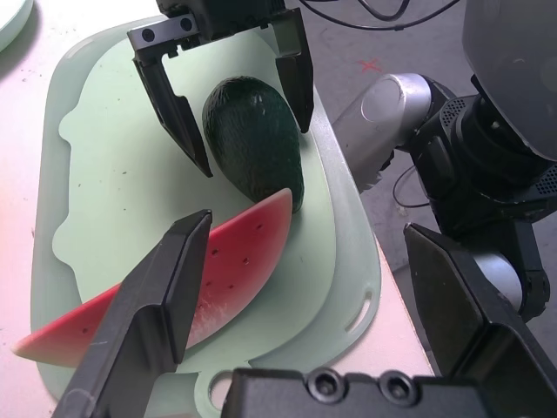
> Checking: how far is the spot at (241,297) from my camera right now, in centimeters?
18.1
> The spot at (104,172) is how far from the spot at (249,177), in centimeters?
11.1
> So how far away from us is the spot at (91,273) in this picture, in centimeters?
21.1
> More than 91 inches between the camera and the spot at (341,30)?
no
